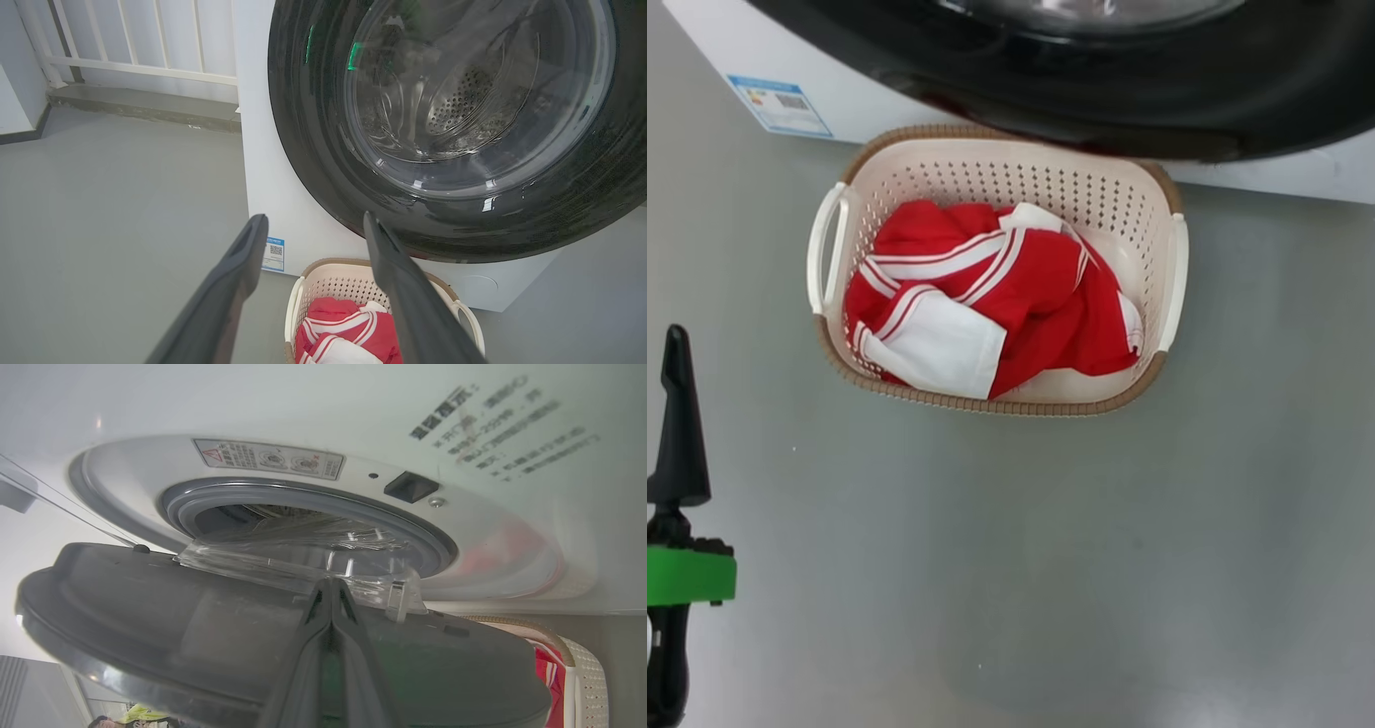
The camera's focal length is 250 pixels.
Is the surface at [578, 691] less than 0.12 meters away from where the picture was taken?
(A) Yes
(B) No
(B)
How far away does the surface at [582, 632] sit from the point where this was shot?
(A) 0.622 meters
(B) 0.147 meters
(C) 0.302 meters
(C)
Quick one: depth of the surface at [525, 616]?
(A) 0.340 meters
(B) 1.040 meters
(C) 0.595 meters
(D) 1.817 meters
(A)
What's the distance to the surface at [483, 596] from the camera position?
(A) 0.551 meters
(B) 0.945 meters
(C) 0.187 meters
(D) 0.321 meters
(D)
